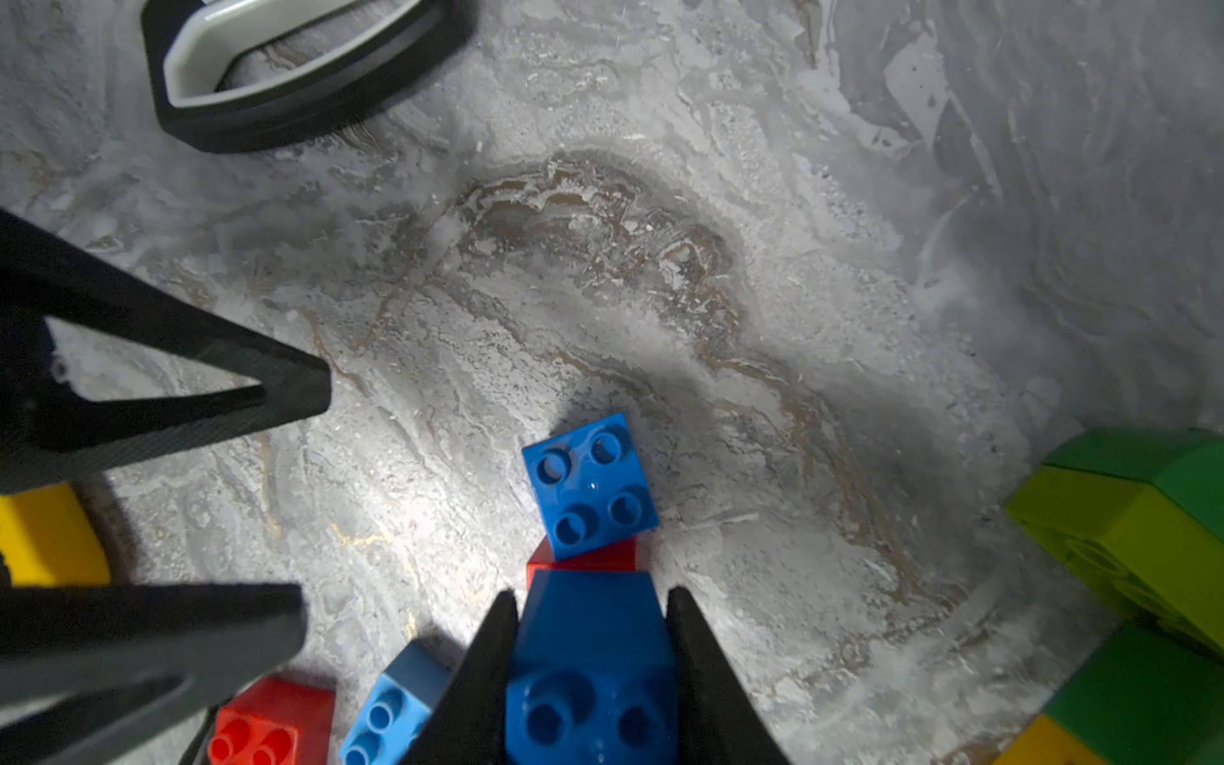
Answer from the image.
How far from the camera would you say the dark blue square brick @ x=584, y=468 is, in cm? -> 12.1 cm.
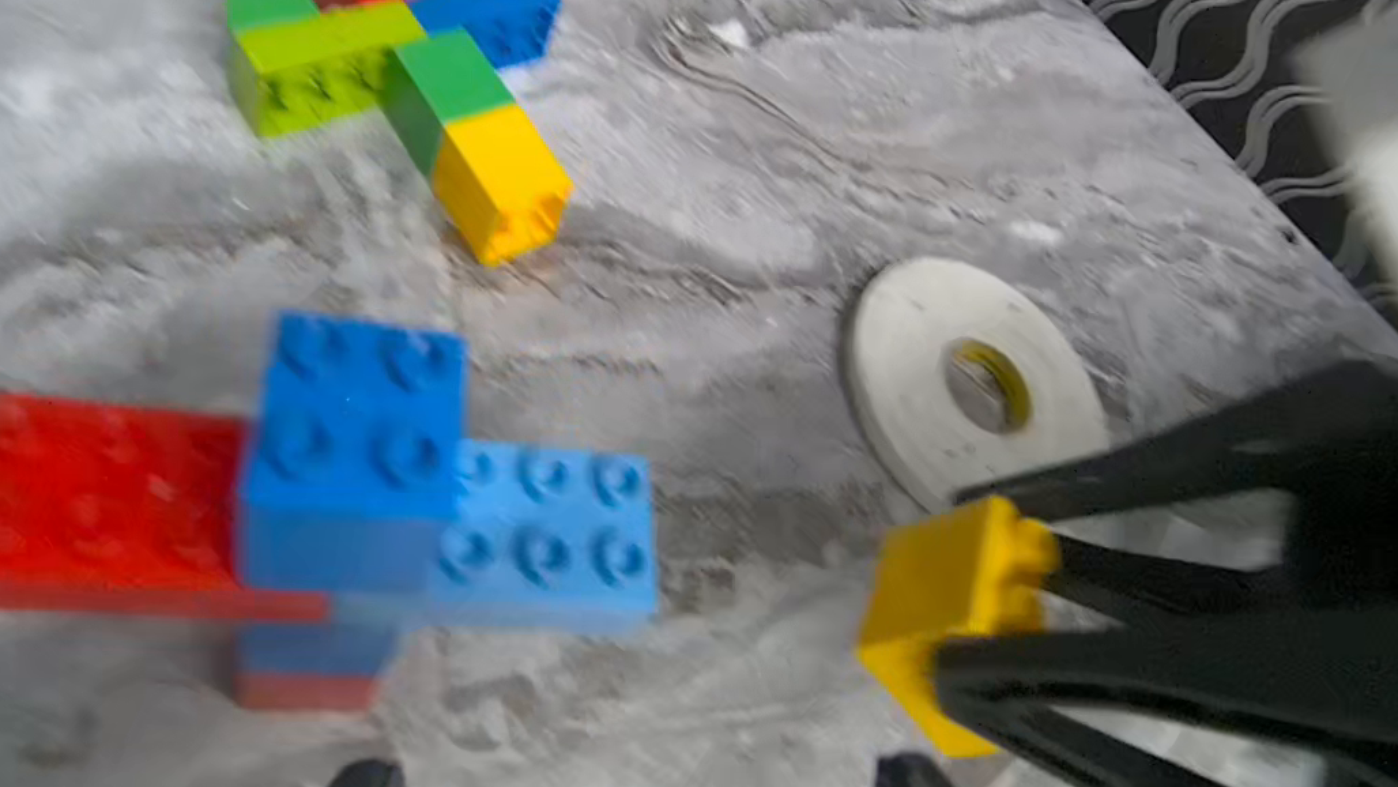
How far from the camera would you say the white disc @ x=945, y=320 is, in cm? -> 39.1 cm.
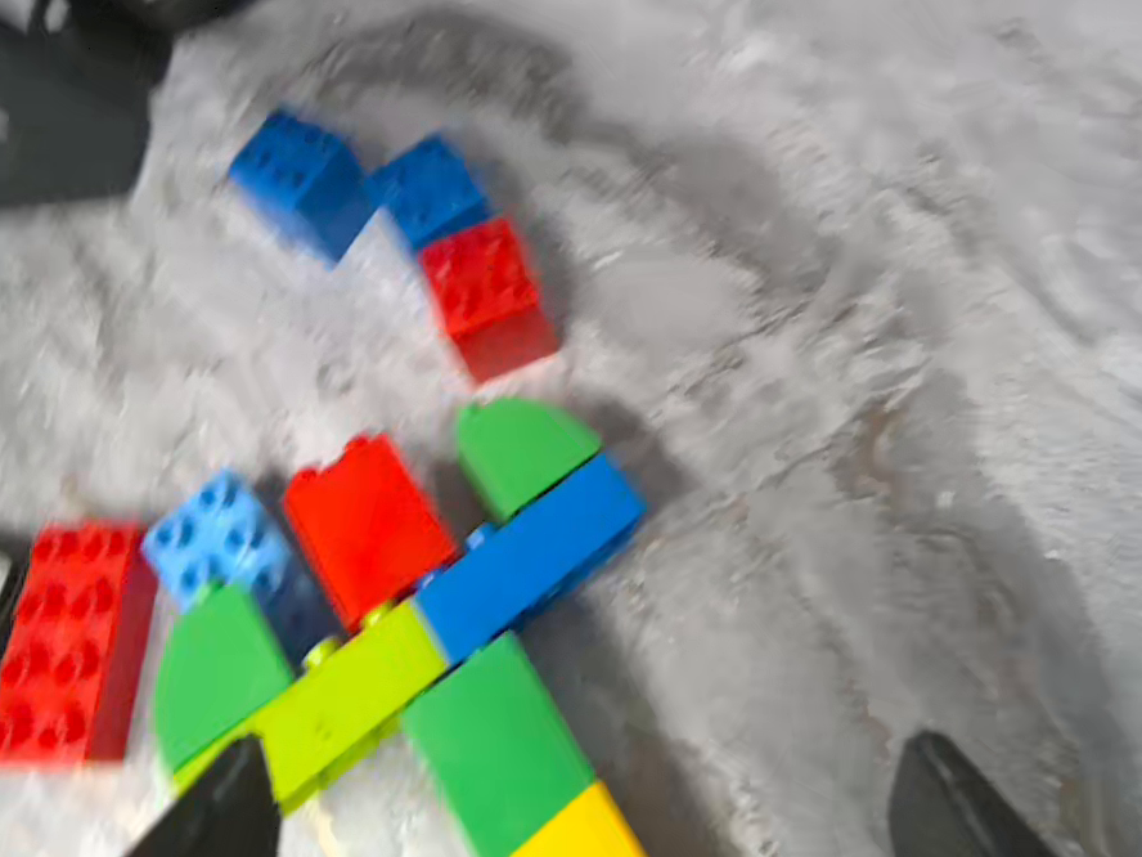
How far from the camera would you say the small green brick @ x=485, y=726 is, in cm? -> 21.1 cm.
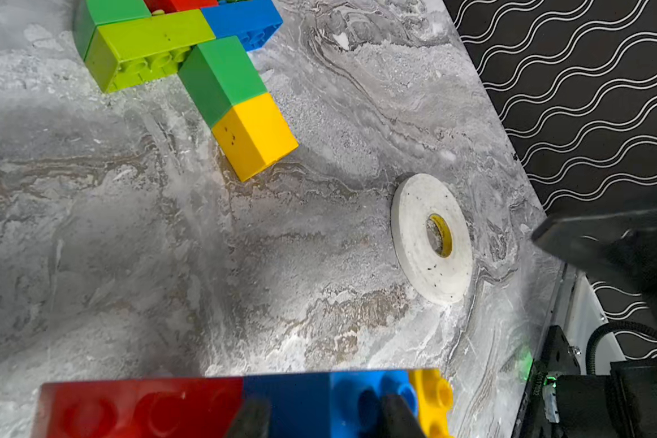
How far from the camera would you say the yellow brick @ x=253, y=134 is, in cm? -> 22.5 cm.
